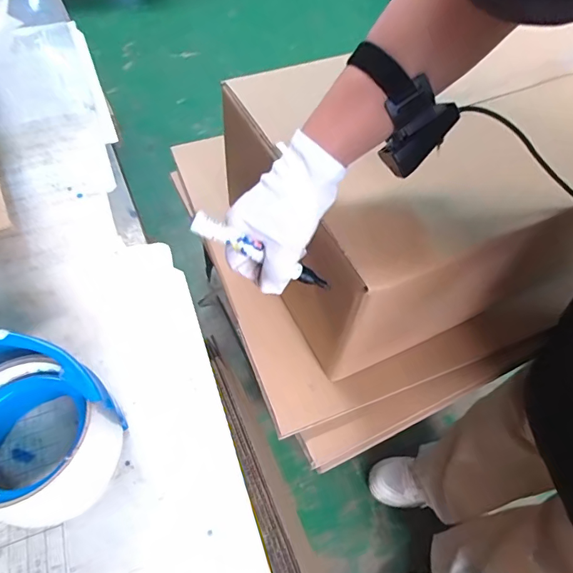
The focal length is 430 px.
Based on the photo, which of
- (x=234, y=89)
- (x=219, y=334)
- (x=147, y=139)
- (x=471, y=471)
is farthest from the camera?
(x=147, y=139)

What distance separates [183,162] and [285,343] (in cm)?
40.1

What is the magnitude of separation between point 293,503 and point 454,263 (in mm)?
808

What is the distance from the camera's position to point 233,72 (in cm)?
221.5

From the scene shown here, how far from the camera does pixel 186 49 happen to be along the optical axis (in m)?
2.09

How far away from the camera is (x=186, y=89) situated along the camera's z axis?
6.185ft

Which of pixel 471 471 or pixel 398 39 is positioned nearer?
pixel 398 39

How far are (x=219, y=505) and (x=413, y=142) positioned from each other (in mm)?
316

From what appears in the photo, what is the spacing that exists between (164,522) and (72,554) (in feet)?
0.17

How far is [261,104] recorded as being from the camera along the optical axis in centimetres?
53.2

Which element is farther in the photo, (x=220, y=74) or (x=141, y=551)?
(x=220, y=74)

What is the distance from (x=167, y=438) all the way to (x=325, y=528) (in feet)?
2.64

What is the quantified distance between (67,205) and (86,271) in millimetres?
80

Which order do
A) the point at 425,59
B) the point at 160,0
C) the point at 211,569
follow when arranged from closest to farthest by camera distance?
the point at 211,569 → the point at 425,59 → the point at 160,0

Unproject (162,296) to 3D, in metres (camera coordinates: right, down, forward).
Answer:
(-0.098, 0.008, 0.344)

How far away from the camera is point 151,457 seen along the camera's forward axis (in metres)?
0.28

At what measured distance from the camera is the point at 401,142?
37.1 cm

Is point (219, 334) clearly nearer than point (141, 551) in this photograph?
No

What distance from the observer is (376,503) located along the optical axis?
0.98 meters

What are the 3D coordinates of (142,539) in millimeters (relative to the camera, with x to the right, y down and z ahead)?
(-83, 147, 252)

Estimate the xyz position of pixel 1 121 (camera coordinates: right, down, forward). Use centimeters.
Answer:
(-30.3, -17.6, 46.1)

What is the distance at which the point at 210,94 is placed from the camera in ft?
5.98

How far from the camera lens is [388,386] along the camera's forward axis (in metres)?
0.54
